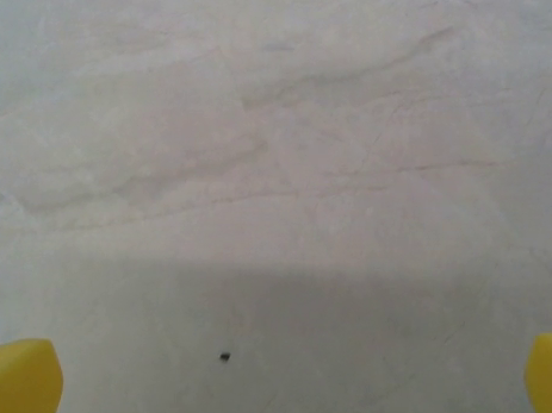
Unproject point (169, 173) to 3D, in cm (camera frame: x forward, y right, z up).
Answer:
(17.3, -3.9, 1.2)

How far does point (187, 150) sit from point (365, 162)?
0.066 meters

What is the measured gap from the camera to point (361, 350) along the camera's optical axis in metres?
0.134

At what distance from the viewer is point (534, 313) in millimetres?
133

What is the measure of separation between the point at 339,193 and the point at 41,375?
0.338 feet

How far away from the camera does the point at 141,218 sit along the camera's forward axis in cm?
16.4

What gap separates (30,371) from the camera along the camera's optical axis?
8.7 centimetres

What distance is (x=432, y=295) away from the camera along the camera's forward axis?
0.139 m

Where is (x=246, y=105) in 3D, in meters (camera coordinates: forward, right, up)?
(0.185, -0.012, 0.040)

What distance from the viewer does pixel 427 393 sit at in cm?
12.6

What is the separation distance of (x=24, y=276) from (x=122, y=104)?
78 mm

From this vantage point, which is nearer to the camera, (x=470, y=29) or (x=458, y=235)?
(x=458, y=235)

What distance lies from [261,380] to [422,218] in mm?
71

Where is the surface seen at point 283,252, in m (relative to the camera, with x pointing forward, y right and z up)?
(0.152, 0.002, -0.015)

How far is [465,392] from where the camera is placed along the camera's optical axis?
0.125 m

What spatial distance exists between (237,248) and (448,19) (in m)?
0.135

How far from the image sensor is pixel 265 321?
0.464 ft

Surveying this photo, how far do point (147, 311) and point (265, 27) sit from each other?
132 mm

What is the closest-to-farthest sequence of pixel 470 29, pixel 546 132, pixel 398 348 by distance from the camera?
1. pixel 398 348
2. pixel 546 132
3. pixel 470 29

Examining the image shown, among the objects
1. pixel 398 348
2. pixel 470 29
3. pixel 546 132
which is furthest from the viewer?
pixel 470 29

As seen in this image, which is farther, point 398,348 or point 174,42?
point 174,42

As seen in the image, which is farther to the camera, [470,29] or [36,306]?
[470,29]

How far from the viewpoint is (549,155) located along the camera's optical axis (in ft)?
0.518
